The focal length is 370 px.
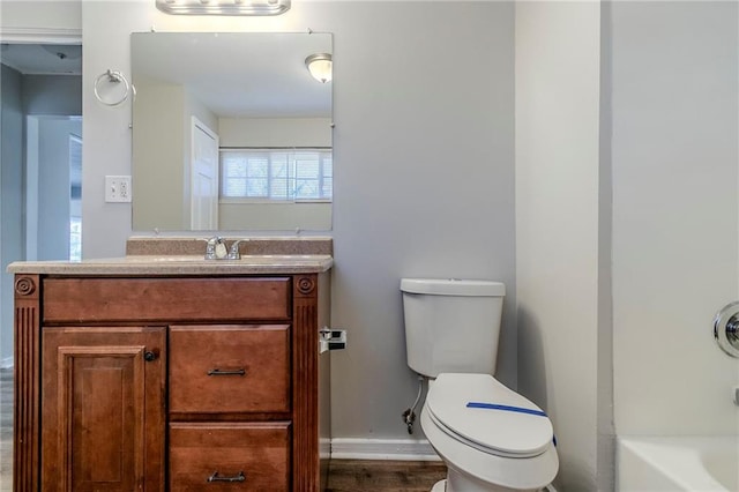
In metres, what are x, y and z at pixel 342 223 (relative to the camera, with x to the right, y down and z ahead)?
(-0.11, -0.09, 1.57)

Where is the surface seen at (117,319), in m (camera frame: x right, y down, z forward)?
(-0.70, 0.20, 1.04)

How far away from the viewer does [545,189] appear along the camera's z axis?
1.31 meters

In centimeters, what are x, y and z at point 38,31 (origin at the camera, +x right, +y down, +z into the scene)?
(-144, -93, 163)

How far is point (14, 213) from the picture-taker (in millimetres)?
2791

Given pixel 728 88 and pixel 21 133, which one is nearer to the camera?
pixel 728 88

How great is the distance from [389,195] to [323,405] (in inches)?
33.8

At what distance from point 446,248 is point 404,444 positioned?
83cm

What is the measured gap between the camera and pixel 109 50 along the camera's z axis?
1.57 meters

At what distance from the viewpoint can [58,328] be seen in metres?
1.03

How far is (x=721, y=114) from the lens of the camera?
1.02m

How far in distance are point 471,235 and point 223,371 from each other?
106 cm

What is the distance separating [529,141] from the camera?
1440 mm

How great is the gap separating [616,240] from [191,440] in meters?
1.28

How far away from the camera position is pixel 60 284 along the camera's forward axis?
1031mm

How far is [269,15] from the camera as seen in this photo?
1.55m

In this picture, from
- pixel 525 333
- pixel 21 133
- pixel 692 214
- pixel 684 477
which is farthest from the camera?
pixel 21 133

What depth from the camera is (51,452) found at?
3.33ft

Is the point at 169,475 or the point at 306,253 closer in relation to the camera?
the point at 169,475

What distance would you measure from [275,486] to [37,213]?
3.20 metres

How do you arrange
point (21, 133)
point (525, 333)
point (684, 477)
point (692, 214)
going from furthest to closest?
point (21, 133) > point (525, 333) > point (692, 214) > point (684, 477)

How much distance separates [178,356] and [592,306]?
45.4 inches
